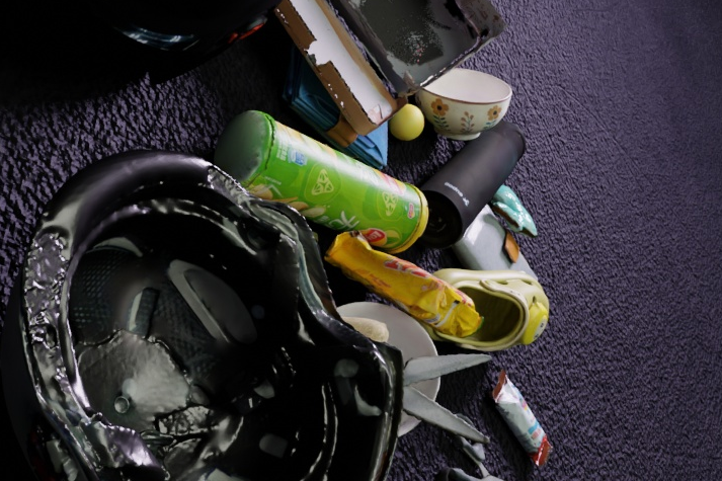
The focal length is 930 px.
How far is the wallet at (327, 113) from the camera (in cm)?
94.4
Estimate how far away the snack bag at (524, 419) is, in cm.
99.7
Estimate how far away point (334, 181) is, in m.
0.806
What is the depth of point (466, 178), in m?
1.038
